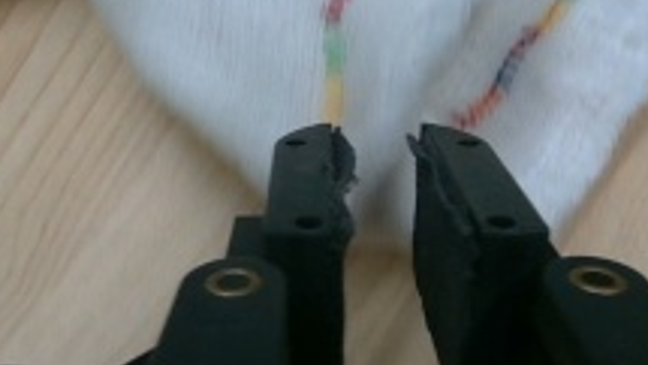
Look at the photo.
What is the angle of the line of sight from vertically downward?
23 deg
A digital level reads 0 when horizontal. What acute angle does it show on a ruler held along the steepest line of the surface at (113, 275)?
0 deg
